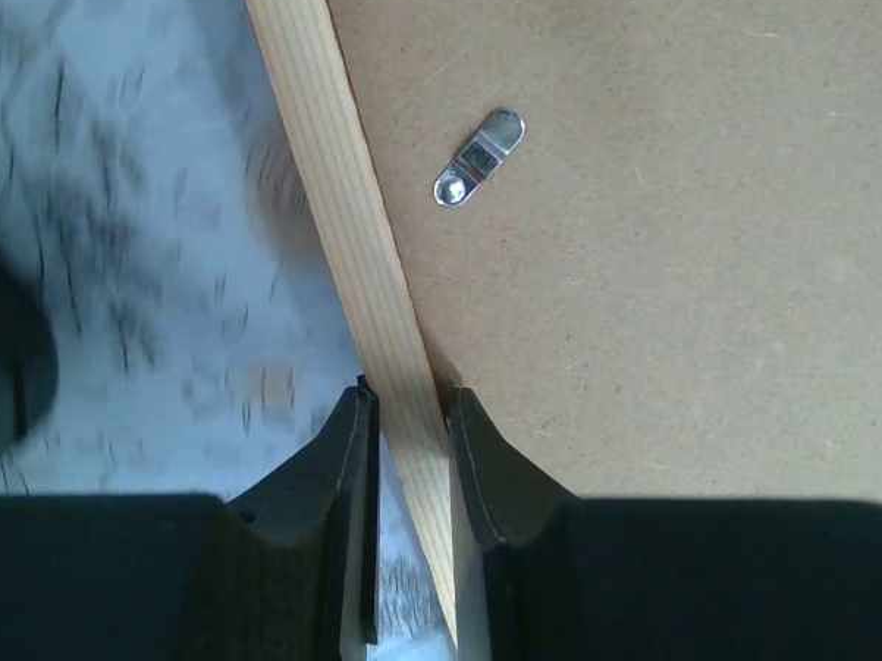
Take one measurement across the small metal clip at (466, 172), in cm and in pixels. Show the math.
Physical span ≈ 2.5 cm
Endpoints: (440, 204), (517, 113)
Span in pixels = √((517 − 440)² + (204 − 113)²) = 119 px
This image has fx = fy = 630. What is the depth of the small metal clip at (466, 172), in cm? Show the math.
Distance = focal length × physical span / span in pixels = 630 × 2.5 / 119 = 13.2 cm
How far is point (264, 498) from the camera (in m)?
0.080
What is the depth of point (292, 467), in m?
0.093
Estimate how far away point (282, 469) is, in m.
0.093
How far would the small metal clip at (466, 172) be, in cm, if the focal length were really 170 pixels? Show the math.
Distance = focal length × physical span / span in pixels = 170 × 2.5 / 119 = 3.6 cm
